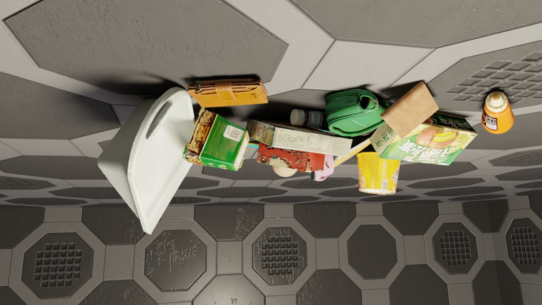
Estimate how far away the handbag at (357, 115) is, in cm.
88.7
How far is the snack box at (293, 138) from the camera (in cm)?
97.3
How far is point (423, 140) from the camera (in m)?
0.991
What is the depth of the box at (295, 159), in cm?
113.0
